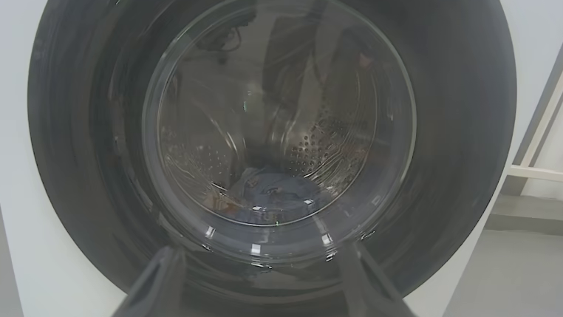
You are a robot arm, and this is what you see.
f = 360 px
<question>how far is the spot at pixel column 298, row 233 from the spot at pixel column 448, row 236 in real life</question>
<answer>17.3 cm</answer>
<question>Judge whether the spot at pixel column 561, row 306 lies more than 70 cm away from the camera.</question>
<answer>yes</answer>
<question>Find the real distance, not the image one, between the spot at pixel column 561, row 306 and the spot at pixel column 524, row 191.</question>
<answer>69.7 cm</answer>
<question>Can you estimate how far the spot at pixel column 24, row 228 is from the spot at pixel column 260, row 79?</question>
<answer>30.1 cm</answer>
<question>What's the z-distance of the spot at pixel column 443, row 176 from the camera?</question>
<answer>39.3 cm</answer>
